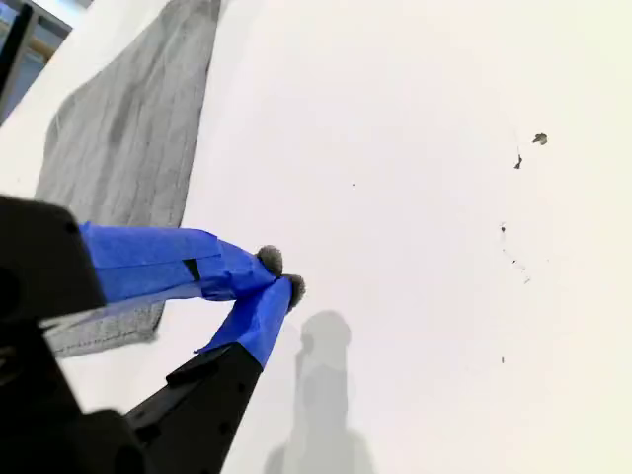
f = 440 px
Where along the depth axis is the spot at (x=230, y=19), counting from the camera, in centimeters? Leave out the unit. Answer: 30.7
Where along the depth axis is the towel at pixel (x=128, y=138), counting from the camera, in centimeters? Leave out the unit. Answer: 36.1
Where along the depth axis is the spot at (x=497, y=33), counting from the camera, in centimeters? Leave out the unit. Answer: 15.6
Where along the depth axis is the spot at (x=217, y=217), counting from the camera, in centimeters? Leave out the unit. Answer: 23.5
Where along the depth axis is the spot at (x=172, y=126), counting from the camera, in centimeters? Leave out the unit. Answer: 31.2
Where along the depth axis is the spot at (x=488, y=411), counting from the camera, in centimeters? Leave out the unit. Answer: 11.7
